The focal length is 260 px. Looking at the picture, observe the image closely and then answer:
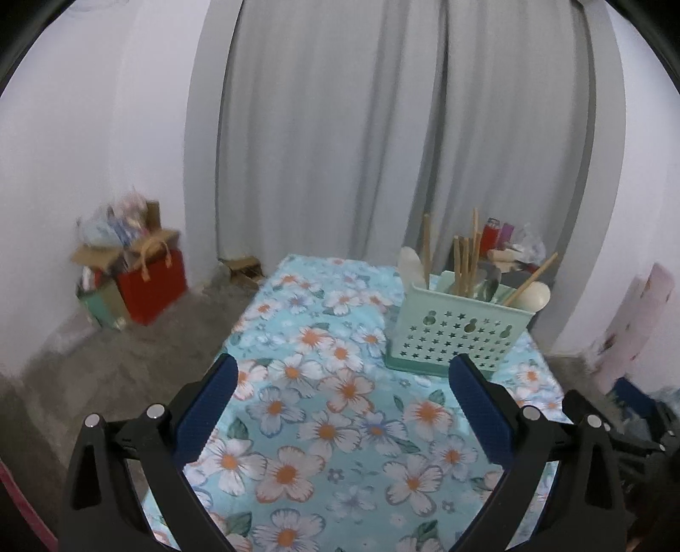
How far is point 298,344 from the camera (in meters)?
0.369

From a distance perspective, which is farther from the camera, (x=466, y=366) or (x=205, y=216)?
(x=205, y=216)

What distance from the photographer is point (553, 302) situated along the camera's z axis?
109.5 cm

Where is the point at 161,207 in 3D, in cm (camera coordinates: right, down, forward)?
(-89.7, -39.7, 105.0)

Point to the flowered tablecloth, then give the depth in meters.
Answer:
(322, 408), 0.290 meters

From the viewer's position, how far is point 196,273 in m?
1.278

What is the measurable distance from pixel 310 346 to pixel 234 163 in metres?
1.215

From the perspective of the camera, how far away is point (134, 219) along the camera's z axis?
0.980 meters

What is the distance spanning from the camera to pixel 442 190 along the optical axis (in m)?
1.049

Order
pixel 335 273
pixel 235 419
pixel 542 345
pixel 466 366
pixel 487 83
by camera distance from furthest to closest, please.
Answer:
pixel 542 345 → pixel 487 83 → pixel 335 273 → pixel 235 419 → pixel 466 366

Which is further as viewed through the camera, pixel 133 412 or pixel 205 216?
pixel 205 216

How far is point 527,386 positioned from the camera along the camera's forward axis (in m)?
0.331

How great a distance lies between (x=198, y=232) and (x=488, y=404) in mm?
1425

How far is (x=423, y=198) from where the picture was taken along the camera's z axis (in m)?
1.137

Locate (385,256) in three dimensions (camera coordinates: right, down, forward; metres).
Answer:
(0.216, -0.144, 1.240)

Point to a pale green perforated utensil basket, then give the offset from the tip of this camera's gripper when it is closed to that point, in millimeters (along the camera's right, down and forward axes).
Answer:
[456, 331], offset (155, 26, 190)

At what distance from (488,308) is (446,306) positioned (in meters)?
0.058

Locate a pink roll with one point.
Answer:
(638,322)

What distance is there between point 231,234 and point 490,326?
1.428m

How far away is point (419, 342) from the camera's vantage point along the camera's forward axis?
342 mm
